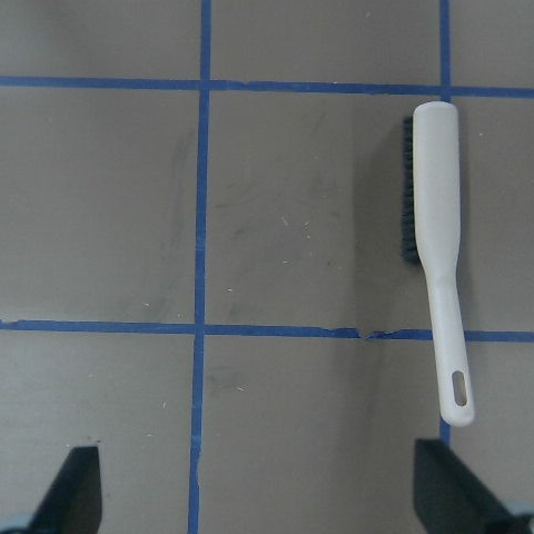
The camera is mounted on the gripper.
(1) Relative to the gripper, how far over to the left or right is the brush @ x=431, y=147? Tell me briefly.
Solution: Looks like 17.2 cm right.
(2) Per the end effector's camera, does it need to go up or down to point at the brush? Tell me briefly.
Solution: Up, toward the brush.
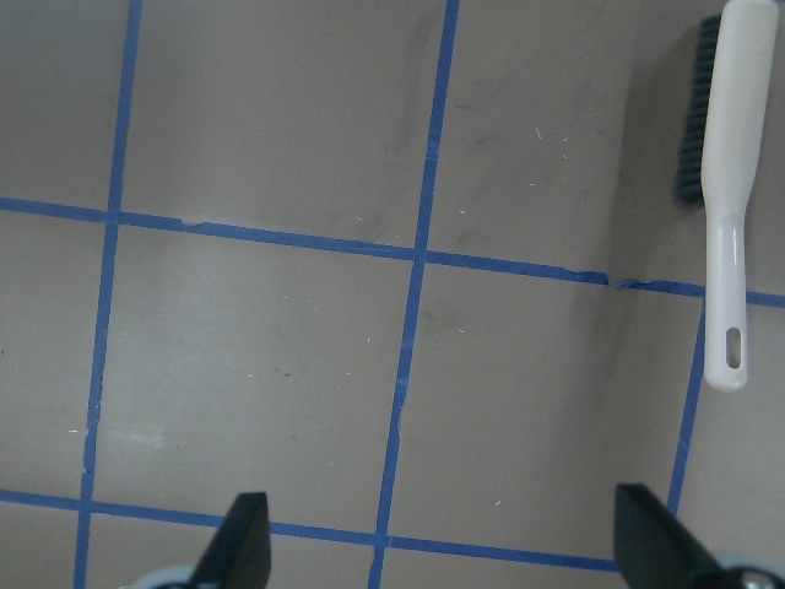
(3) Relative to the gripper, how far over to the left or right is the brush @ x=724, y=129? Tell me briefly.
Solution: Looks like 21.6 cm right.
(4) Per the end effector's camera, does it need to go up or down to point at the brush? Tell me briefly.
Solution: Up, toward the brush.
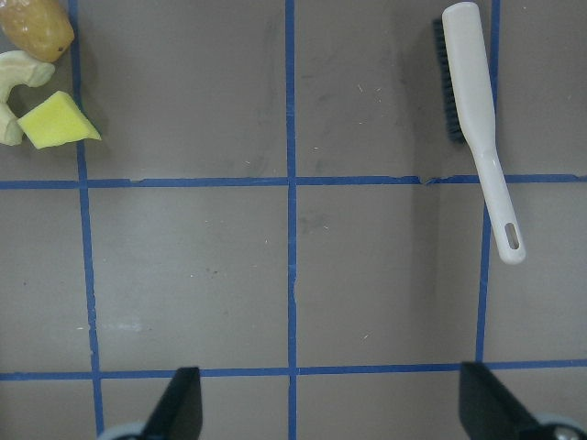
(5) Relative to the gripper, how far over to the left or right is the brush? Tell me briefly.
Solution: Looks like 16.9 cm right.
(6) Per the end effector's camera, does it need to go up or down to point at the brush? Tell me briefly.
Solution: Up, toward the brush.
